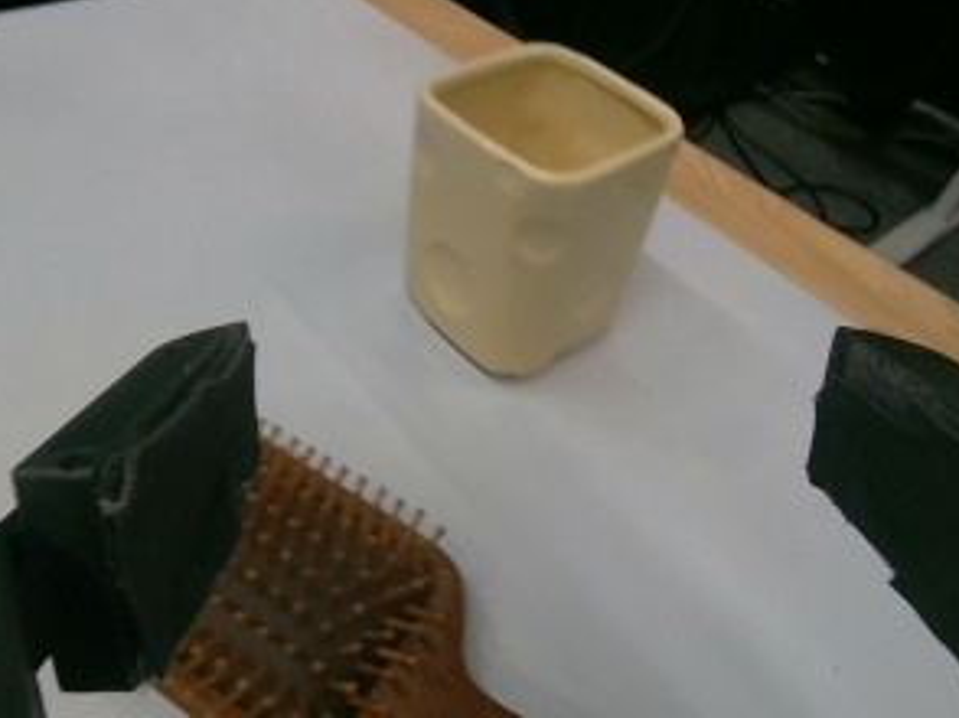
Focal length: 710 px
> If some code reports x(the cup) > x(the wooden hairbrush) for this photo, which way across the image, left or right, does its x-axis run?
right
> Suppose a robot labels objects in order along a horizontal pass, and the wooden hairbrush gets a later label than the cup. Did it start at the left or right?
right
> If the only one of the wooden hairbrush and the cup left unmoved is the one nearest the lens, is the wooden hairbrush left unmoved?
yes
